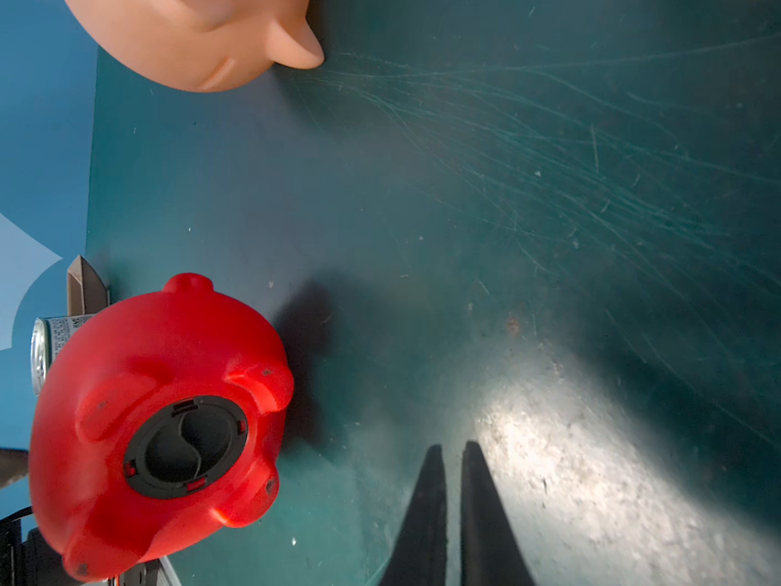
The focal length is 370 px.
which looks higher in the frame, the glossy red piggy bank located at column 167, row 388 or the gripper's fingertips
In the frame, the glossy red piggy bank located at column 167, row 388 appears higher than the gripper's fingertips.

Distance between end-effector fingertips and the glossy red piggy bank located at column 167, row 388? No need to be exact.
The gap is 122 millimetres.

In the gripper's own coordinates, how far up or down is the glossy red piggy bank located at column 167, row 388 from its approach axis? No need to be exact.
The gripper should go 20 millimetres down.

